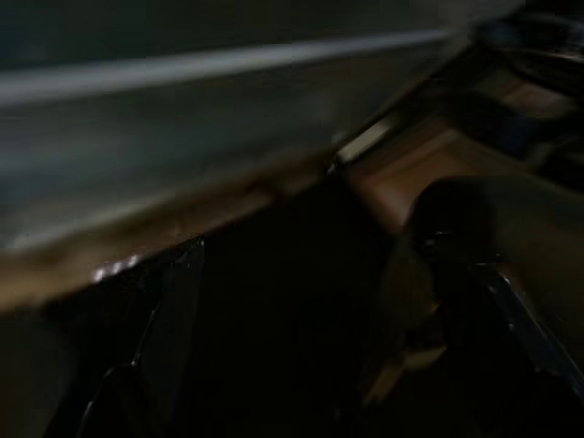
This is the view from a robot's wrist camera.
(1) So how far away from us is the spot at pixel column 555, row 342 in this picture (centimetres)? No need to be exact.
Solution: 7 centimetres
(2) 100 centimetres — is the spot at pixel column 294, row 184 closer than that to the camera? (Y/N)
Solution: Y
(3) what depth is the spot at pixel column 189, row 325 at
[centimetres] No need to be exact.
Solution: 9 centimetres
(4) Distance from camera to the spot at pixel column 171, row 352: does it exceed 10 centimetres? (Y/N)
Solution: N
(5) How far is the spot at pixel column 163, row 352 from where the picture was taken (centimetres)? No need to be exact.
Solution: 8 centimetres
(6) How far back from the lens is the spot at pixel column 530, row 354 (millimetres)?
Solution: 66 millimetres
